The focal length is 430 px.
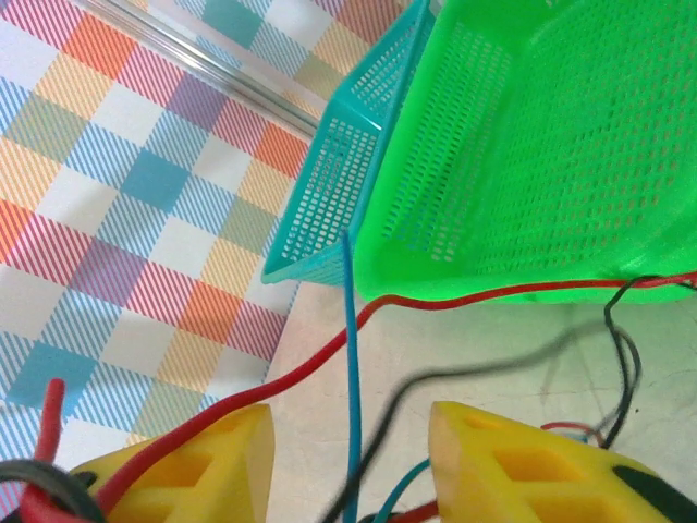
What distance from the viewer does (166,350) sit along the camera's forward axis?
0.706 meters

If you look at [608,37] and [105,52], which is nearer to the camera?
[608,37]

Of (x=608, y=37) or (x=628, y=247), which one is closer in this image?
(x=628, y=247)

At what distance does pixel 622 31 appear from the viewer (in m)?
0.337

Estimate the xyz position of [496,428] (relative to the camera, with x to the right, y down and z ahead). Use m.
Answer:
(0.027, 0.030, 0.076)

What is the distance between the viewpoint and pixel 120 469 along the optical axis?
0.063m

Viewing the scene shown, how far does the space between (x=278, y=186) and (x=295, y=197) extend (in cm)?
22.8

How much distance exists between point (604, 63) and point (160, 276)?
2.190 feet

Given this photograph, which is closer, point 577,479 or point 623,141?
point 577,479

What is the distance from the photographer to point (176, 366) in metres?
0.710

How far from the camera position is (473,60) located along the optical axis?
1.402 ft

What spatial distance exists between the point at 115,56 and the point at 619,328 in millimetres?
842

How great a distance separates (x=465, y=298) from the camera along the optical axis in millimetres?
224

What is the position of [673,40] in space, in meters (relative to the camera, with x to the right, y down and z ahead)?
(0.227, -0.152, 0.292)

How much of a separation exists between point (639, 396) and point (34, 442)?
0.736 meters

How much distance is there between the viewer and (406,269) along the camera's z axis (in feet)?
1.184

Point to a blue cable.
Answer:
[351,327]

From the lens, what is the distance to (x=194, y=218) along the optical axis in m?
0.759
